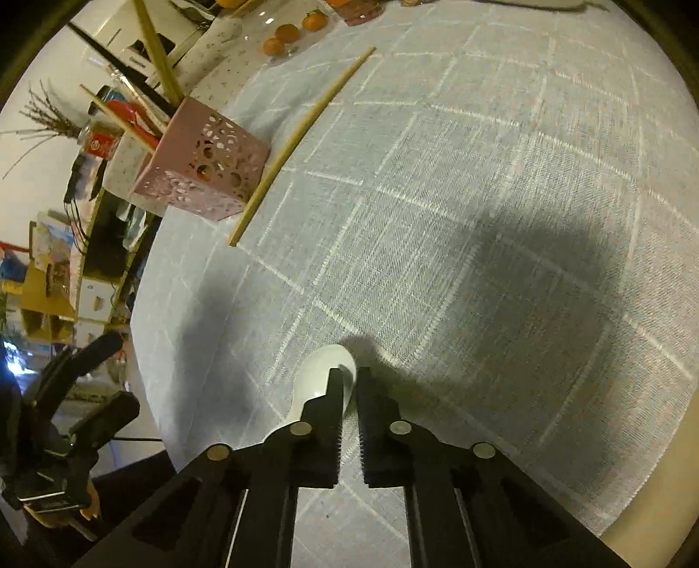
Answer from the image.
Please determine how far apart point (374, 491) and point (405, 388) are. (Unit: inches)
2.3
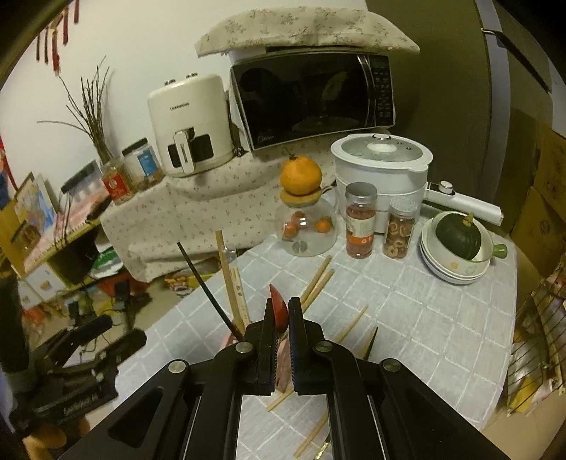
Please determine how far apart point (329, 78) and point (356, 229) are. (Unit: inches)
15.5
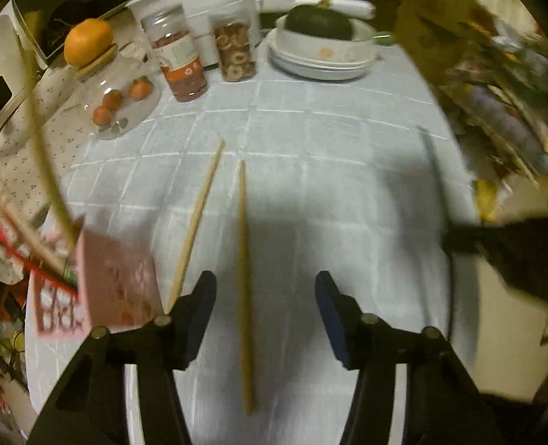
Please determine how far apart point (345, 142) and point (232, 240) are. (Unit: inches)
6.2
